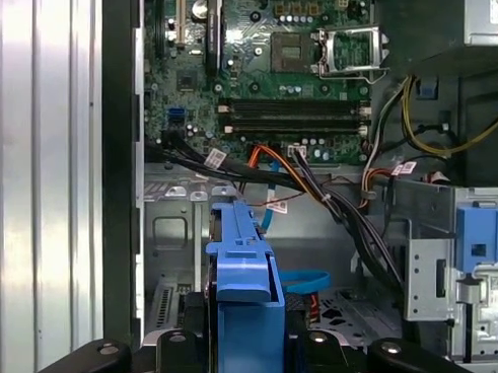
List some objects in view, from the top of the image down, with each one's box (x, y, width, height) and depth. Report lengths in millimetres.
1. black RAM slot: [225, 99, 134, 19]; 417 mm
2. black RAM slot: [225, 118, 135, 17]; 412 mm

